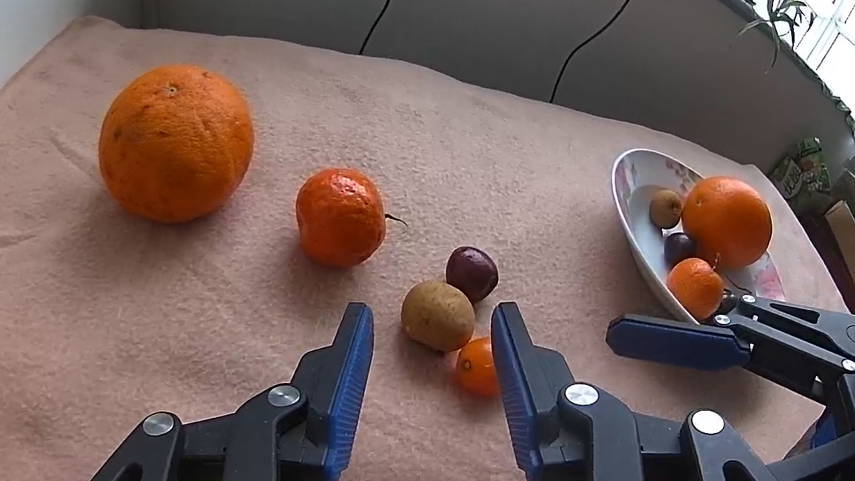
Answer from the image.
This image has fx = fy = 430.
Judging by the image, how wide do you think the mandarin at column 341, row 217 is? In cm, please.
3.6 cm

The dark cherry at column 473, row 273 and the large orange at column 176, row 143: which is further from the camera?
the dark cherry

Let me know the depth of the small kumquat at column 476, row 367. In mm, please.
152 mm

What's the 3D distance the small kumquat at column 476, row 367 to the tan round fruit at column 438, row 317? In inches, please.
1.0 in

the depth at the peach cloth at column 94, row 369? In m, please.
0.107 m

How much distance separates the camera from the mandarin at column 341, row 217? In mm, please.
161 mm

